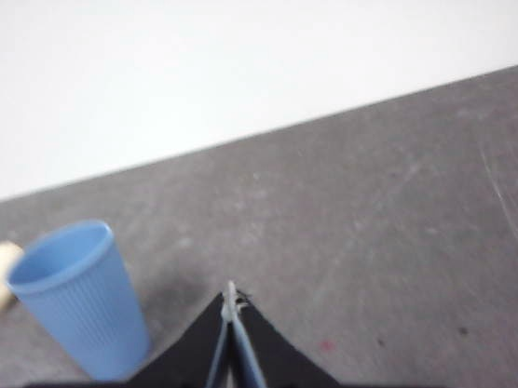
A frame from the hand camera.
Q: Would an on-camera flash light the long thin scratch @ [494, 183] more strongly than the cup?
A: no
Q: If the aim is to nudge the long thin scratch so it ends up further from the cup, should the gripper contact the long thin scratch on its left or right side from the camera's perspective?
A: left
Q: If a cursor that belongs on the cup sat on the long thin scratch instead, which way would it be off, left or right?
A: right
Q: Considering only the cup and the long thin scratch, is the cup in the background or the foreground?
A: the foreground
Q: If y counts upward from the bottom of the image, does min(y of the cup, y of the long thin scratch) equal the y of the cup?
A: yes
